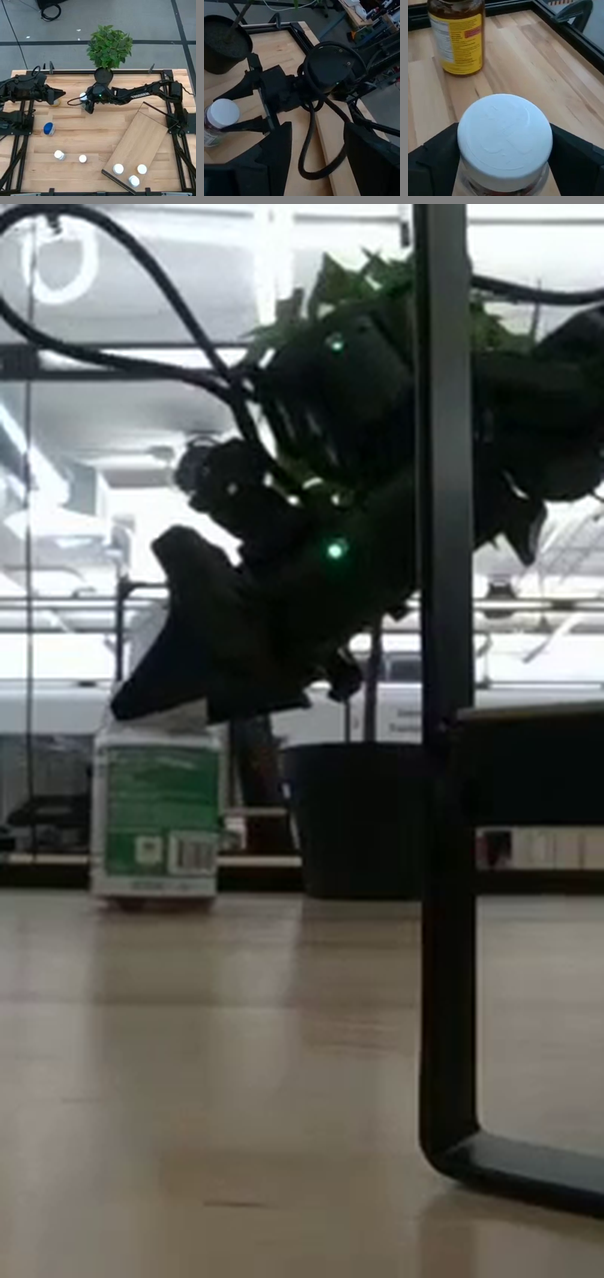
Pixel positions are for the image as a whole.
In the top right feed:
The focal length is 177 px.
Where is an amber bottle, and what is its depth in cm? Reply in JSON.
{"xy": [456, 34], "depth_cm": 21.9}
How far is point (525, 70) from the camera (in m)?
0.296
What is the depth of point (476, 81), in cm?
27.8
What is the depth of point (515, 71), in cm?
29.5
